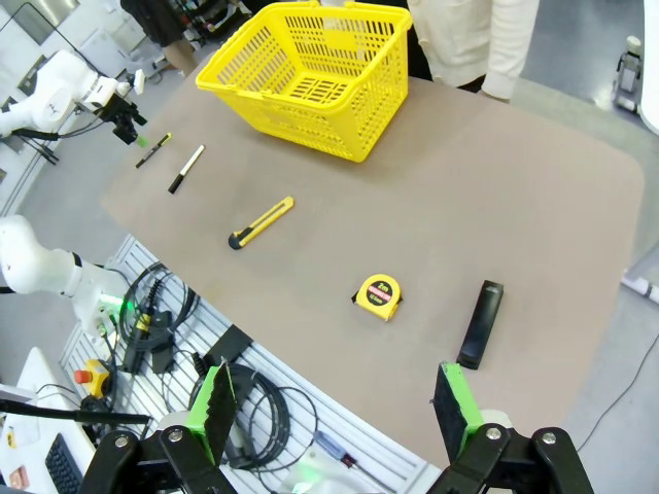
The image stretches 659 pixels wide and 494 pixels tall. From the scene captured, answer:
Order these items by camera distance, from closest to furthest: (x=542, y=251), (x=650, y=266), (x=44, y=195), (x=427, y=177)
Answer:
(x=542, y=251) < (x=427, y=177) < (x=650, y=266) < (x=44, y=195)

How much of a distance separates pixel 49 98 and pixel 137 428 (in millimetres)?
789

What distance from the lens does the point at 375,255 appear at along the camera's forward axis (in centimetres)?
58.5

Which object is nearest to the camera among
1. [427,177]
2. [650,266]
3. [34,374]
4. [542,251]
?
[542,251]

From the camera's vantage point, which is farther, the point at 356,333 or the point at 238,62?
the point at 238,62

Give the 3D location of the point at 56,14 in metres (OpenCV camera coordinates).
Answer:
(-2.713, -2.382, 2.403)

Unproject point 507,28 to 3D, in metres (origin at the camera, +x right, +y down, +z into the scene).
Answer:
(0.340, -0.436, 0.570)

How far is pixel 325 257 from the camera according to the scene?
2.011 feet

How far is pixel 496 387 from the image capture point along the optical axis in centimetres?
45.3

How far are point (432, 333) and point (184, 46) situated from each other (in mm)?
2447

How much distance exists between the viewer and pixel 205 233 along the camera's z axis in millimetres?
725

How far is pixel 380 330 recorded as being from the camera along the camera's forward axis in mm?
538

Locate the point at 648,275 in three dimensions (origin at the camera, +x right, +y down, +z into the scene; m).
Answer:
(1.289, 0.081, 1.123)

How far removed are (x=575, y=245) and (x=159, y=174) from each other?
2.959 feet

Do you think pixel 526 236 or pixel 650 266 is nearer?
pixel 526 236

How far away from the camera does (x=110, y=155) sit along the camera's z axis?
104.18 inches

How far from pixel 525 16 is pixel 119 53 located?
13.325 ft

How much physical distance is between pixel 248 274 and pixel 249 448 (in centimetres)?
34.5

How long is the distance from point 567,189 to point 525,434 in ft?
1.249

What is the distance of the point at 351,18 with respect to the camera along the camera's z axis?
58.8 centimetres

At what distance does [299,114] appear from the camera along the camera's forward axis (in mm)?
564

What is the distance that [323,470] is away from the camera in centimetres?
59.7

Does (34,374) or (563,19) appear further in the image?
(563,19)
